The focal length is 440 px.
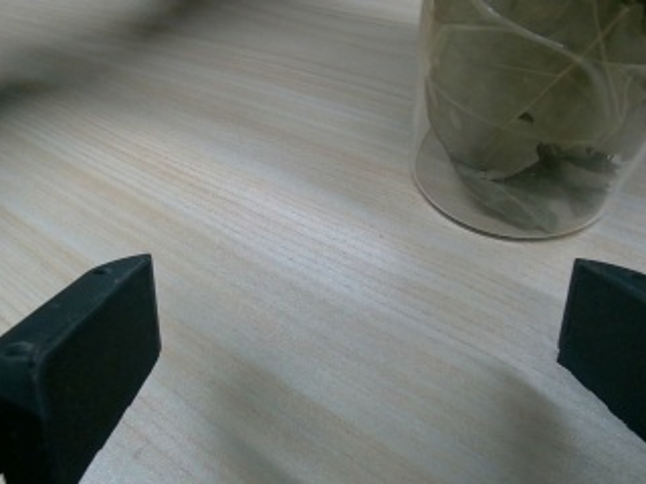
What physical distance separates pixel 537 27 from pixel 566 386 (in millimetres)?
81

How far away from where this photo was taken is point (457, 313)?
0.389 feet

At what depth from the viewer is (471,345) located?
113 millimetres

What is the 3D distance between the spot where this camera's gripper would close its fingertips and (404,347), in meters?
0.025

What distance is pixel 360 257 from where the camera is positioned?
13.2 cm

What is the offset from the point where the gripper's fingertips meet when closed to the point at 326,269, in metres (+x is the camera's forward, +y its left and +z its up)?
(0.018, 0.007, -0.002)

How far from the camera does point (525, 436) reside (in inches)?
3.92

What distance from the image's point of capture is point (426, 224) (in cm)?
13.6

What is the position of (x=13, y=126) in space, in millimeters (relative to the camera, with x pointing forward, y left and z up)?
(189, 136, 51)

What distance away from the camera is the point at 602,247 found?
4.96 inches

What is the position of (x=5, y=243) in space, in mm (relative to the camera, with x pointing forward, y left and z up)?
(149, 110, 0)

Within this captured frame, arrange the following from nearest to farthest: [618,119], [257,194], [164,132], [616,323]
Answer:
[616,323] < [618,119] < [257,194] < [164,132]

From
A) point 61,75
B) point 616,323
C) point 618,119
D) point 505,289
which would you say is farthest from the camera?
point 61,75

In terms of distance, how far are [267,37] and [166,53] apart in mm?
50

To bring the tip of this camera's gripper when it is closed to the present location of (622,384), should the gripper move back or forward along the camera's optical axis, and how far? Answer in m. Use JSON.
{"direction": "back", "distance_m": 0.037}

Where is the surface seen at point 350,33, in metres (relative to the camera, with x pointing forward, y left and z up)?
(0.204, -0.013, 0.097)

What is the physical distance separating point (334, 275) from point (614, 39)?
0.277 ft

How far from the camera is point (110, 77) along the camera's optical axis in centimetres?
20.3

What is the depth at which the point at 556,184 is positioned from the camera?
11.4cm

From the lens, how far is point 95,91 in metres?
0.198

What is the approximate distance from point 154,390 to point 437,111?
10.5cm

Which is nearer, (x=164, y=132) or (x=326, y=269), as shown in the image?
(x=326, y=269)

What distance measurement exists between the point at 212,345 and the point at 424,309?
0.059 m

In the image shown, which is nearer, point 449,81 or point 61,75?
point 449,81

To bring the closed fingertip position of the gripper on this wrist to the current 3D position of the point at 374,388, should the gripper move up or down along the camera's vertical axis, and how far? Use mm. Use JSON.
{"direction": "down", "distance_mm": 30}

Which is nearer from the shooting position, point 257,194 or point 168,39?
point 257,194

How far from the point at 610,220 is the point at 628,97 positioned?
51mm
